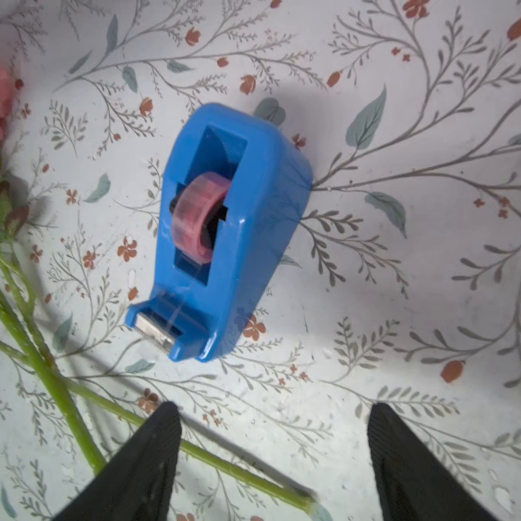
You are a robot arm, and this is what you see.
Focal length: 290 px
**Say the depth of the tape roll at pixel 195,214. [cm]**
It's roughly 12.3 centimeters from the lens.

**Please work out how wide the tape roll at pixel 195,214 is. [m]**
Close to 0.019 meters.

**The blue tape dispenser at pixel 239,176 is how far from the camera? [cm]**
Roughly 12.4 centimeters from the viewpoint.

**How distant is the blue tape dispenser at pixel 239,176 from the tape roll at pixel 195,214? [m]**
Best guess: 0.024 meters.

